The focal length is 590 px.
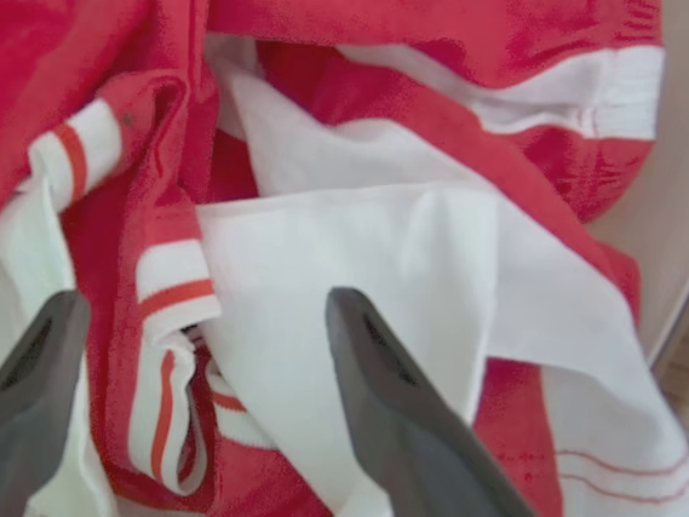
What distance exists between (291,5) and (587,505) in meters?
0.114

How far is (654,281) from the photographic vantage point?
15.4 centimetres

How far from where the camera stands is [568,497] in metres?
0.129

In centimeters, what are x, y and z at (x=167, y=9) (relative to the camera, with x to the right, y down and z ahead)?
(-3.4, -4.9, 11.0)

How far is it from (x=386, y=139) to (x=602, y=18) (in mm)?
56

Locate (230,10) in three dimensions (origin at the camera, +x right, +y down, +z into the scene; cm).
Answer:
(-2.3, -5.1, 11.9)

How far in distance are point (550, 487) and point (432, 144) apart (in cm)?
7.3

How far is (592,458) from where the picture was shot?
0.409ft

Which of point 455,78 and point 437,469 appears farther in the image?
point 455,78

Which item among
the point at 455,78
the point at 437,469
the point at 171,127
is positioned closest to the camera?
the point at 437,469

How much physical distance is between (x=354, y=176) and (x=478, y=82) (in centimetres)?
3.5

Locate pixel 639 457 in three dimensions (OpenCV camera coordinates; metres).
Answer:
(0.051, 0.035, 0.118)

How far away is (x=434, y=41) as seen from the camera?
0.128 meters

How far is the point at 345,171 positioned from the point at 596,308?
5.1 cm

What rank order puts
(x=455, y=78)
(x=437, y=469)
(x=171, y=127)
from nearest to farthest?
(x=437, y=469), (x=171, y=127), (x=455, y=78)

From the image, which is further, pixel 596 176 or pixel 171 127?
pixel 596 176

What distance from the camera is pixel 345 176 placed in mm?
121

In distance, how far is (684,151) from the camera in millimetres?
162

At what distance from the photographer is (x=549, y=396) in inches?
5.01

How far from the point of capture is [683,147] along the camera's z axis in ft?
0.536

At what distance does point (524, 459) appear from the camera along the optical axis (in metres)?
0.132

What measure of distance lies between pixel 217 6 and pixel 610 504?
0.404 ft
